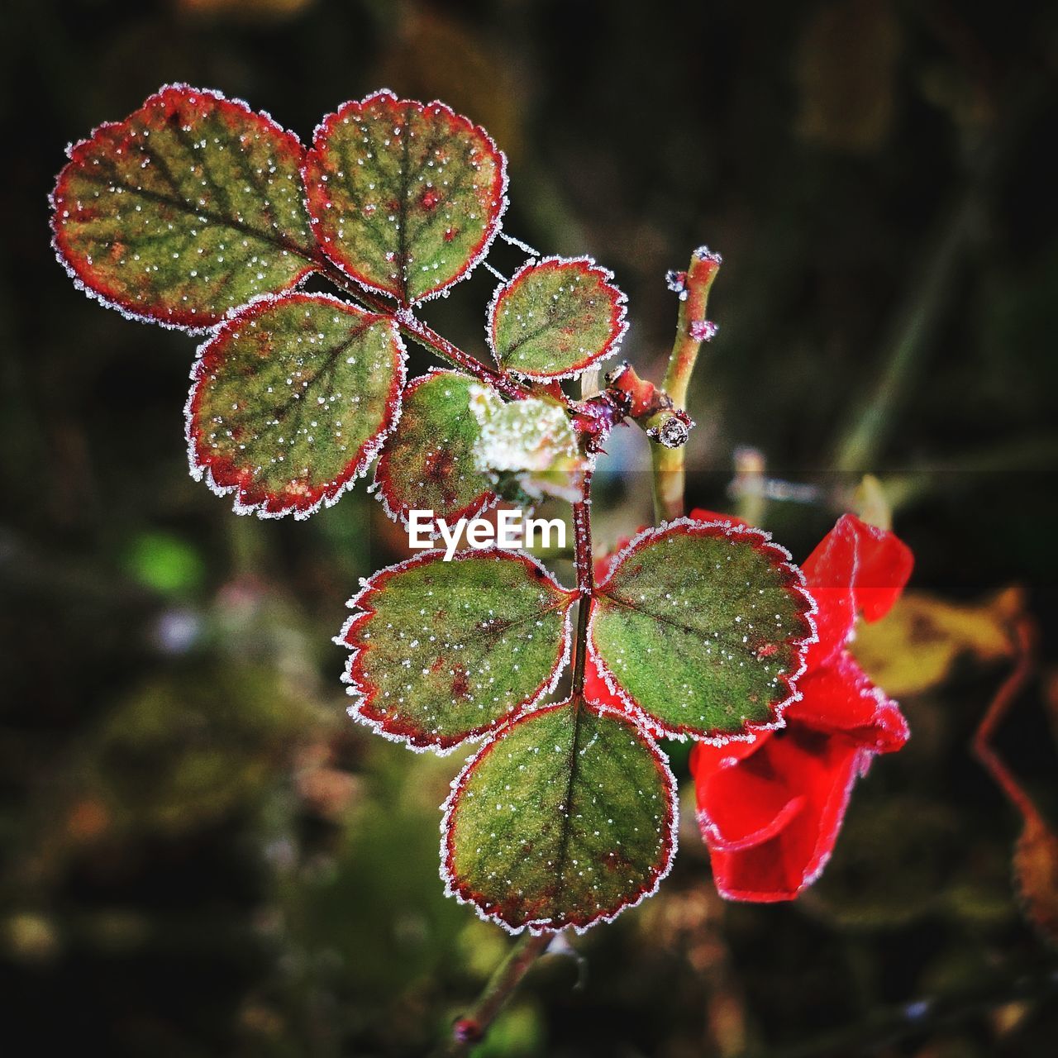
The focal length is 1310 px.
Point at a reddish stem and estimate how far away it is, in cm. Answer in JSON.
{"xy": [583, 580], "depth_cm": 12.8}
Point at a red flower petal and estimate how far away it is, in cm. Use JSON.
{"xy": [789, 826], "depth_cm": 13.5}
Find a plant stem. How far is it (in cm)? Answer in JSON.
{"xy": [683, 378], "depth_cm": 13.3}
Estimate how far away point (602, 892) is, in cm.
12.7
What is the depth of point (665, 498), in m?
0.143
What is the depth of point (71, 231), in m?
0.118
